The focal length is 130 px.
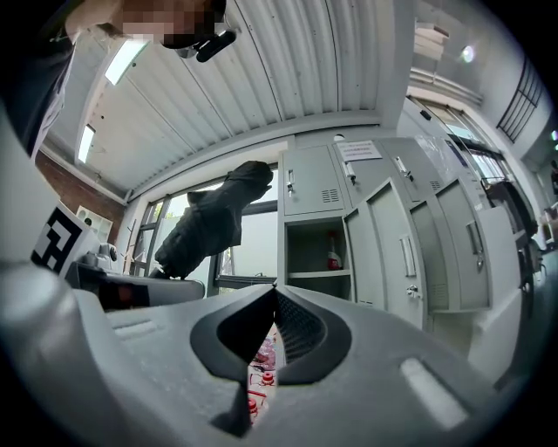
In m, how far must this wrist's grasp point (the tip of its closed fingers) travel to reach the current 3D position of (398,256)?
0.336

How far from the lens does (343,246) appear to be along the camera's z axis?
0.624 meters

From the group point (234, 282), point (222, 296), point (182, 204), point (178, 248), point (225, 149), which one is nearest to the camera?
point (222, 296)

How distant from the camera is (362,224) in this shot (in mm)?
392

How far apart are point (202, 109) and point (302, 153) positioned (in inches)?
62.81

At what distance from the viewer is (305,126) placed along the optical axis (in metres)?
1.353

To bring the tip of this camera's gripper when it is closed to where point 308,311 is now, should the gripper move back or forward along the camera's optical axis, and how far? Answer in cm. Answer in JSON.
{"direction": "back", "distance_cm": 4.3}

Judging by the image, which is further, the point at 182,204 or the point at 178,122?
the point at 182,204

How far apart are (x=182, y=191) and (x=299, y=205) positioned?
258.9 centimetres

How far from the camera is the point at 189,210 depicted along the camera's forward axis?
0.141 m

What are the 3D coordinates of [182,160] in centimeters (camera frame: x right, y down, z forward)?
(-165.1, -105.0, 187.8)

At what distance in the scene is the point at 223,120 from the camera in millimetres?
1432

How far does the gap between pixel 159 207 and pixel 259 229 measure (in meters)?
2.529

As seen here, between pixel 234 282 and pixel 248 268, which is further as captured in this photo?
pixel 248 268

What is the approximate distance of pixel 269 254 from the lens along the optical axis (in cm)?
139.3

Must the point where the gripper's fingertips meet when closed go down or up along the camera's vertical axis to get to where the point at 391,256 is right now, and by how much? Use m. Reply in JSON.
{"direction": "down", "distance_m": 0.038}

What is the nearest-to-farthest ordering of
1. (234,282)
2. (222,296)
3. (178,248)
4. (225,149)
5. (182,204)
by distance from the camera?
(222,296) < (178,248) < (234,282) < (225,149) < (182,204)

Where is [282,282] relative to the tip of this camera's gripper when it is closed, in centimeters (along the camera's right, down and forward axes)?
(2.5, 17.7, 36.0)

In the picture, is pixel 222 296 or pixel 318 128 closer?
pixel 222 296

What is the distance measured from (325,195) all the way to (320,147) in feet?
1.087

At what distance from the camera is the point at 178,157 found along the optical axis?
1.871 meters

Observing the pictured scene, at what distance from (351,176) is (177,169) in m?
2.539

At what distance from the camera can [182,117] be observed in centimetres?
127.3

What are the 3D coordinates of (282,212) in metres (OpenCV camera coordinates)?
(0.018, -0.037, 0.585)

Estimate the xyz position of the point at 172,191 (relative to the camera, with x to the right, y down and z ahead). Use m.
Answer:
(-2.156, -0.595, 2.237)

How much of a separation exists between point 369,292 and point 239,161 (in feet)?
6.318

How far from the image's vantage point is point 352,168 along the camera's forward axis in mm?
572
